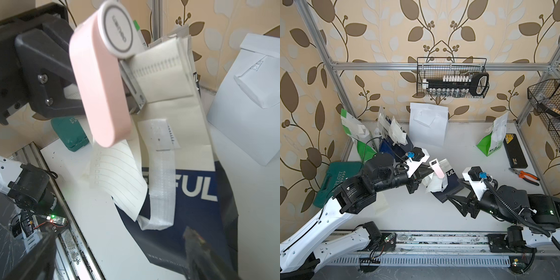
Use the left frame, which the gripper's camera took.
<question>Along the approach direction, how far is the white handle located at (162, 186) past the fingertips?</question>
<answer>around 5.9 centimeters</answer>
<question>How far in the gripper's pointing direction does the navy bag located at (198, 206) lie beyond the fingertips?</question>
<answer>around 4.2 centimeters</answer>
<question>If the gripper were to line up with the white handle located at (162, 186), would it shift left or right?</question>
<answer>right</answer>
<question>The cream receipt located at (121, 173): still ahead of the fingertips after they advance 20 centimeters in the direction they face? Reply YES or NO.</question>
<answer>NO</answer>
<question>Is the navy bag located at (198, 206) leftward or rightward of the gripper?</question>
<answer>right</answer>
